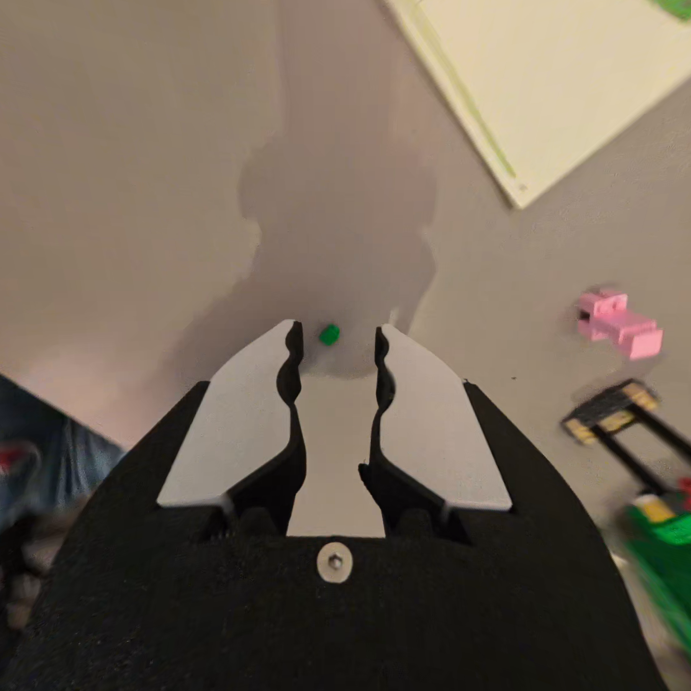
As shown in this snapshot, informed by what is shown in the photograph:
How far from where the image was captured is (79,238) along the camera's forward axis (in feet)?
0.576

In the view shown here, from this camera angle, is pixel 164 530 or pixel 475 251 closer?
pixel 164 530

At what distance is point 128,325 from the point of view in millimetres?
201

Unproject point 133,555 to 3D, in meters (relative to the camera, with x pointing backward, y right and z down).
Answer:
(-0.052, -0.037, 0.036)

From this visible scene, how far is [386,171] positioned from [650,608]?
0.498 m

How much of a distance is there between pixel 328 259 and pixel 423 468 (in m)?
0.137

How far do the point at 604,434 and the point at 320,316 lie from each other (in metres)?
0.194

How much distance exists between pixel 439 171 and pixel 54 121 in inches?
7.55

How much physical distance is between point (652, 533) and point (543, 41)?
32.5cm

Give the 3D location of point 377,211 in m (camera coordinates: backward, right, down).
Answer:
(-0.166, 0.017, -0.071)

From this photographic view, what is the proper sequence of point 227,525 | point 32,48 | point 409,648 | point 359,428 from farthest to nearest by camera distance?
point 359,428 > point 32,48 > point 227,525 > point 409,648

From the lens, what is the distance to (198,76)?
0.462 feet

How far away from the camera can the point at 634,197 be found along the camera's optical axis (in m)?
0.160

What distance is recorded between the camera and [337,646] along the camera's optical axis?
0.133 ft

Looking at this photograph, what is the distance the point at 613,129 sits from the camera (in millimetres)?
145

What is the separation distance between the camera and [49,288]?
0.623 ft

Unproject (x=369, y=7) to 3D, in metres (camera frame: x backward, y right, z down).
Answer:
(-0.129, 0.009, -0.139)

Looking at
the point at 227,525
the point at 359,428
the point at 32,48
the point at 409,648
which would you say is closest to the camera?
the point at 409,648

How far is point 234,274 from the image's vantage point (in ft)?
0.602

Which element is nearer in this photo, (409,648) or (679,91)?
(409,648)

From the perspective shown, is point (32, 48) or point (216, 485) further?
point (32, 48)

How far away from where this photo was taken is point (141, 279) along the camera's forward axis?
18.6 centimetres

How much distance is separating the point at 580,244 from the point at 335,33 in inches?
6.22
